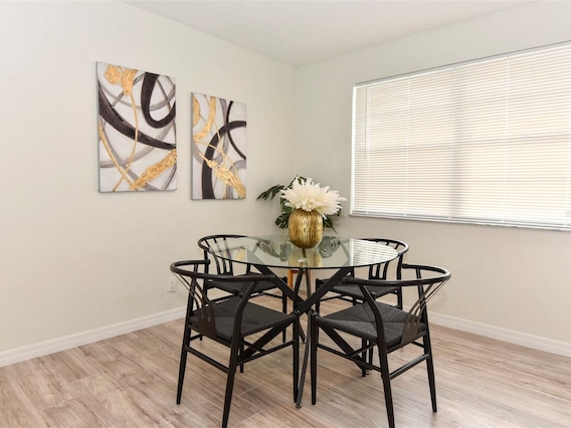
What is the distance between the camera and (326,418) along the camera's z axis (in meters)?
2.05

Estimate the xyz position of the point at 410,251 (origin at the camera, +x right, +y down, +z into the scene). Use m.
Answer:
(1.17, 0.35, 3.76)

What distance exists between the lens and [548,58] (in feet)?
9.71

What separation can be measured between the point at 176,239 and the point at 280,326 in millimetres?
1757

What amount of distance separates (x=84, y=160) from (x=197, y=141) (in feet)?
3.31

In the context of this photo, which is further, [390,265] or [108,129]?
[390,265]

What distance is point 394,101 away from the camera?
382 centimetres

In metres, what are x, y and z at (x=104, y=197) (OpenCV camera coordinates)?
(-1.38, -0.13, 3.01)

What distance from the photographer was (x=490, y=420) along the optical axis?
2.07m

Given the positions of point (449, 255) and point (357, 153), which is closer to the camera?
point (449, 255)

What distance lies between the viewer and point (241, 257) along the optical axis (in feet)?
7.40

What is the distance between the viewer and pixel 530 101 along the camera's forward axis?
3053mm

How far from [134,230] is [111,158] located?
1.99 ft

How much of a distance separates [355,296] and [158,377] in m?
1.34

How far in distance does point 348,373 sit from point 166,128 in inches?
93.5

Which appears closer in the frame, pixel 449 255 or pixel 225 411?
pixel 225 411

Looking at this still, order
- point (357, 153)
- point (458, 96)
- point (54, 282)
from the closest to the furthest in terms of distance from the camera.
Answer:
point (54, 282) → point (458, 96) → point (357, 153)

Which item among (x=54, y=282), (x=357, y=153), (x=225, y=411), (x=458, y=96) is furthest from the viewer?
(x=357, y=153)

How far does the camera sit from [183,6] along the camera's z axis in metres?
3.11

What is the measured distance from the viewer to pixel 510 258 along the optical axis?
3.17 m

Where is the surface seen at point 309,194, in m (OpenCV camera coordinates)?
(0.14, -0.12, 2.44)

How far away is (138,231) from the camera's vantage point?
10.7ft

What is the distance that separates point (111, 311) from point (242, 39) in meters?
2.70
